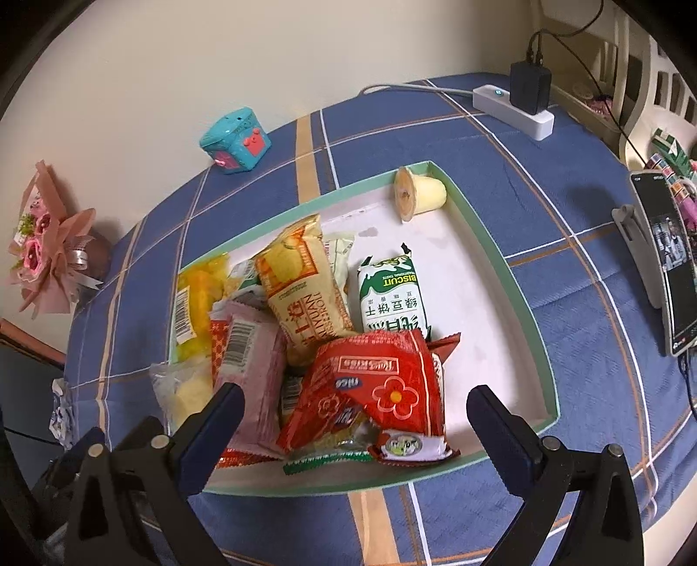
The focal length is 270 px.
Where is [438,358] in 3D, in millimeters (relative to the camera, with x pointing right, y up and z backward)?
(51, -31, -153)

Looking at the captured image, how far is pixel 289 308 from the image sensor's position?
16.0cm

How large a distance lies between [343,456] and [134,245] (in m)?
0.567

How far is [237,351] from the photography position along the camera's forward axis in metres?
0.159

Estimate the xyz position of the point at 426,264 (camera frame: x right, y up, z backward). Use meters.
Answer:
(0.058, 0.033, -0.205)

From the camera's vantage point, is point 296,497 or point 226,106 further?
point 226,106

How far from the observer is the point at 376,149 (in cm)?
27.6

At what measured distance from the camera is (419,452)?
0.133 metres

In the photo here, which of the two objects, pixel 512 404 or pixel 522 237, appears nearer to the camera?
pixel 512 404

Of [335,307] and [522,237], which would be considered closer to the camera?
[335,307]

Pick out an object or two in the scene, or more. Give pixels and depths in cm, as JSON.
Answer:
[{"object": "red packet", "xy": [370, 392], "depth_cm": 11.0}, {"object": "tray", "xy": [510, 281], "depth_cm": 15.5}]

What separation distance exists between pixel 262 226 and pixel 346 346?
171 millimetres

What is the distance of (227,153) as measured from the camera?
31.8cm

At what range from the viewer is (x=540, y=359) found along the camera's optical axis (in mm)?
134

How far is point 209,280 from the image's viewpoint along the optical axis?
226 mm

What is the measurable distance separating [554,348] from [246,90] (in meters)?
0.535

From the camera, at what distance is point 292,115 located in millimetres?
380

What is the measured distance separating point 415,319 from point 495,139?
0.255 metres
